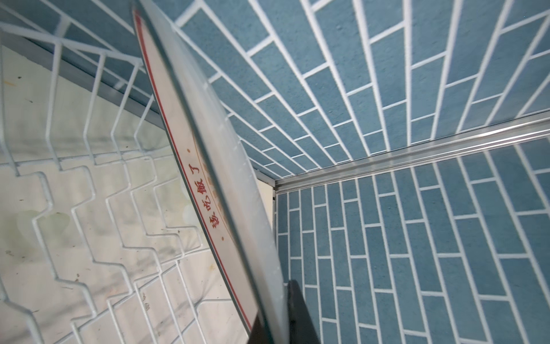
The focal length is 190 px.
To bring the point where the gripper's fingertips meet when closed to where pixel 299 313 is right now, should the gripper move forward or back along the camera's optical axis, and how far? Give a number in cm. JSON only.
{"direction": "back", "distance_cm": 2.6}

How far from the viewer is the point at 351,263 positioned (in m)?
0.452

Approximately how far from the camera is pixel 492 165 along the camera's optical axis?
0.380 meters

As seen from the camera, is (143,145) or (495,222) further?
(495,222)

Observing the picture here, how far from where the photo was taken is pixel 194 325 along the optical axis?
0.289 meters

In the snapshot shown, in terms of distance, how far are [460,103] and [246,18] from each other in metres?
0.348

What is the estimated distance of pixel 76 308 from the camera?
19.3 cm

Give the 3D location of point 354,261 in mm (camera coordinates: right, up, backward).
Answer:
(173, -177, -450)

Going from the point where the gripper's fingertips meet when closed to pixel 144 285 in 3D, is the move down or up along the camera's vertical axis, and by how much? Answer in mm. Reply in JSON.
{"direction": "down", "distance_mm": 73}

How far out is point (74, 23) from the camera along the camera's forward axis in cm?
20.2

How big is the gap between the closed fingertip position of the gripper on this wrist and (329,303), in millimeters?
434

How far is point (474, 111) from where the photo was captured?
1.081 feet

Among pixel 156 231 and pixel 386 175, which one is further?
pixel 386 175

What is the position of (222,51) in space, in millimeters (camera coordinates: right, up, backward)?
(-68, 141, -227)

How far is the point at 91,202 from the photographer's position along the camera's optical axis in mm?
217

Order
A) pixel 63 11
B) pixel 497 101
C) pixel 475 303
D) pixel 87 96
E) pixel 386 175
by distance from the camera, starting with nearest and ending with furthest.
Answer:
pixel 63 11
pixel 87 96
pixel 497 101
pixel 475 303
pixel 386 175

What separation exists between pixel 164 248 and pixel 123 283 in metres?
0.056

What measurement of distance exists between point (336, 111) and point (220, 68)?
0.188m

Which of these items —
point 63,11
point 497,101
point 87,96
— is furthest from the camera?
point 497,101

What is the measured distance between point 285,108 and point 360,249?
1.124 ft

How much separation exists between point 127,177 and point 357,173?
461 millimetres

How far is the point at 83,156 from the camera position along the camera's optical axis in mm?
215

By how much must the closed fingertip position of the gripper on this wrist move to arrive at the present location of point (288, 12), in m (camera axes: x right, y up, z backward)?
(0.009, 0.206, -0.098)

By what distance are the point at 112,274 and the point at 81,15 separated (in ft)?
0.838

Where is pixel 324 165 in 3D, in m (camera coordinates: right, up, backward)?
(0.118, 0.036, -0.514)

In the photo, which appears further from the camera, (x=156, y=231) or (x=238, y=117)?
(x=238, y=117)

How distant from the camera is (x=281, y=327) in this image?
6.3cm
